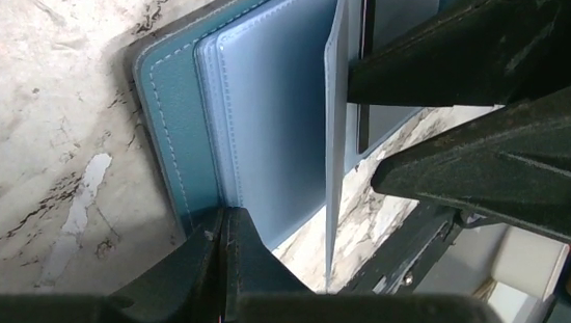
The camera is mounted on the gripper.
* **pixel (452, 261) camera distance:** 51.4 cm
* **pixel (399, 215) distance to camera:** 31.2 cm
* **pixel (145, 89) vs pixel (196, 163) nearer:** pixel (145, 89)
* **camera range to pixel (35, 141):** 9.3 cm
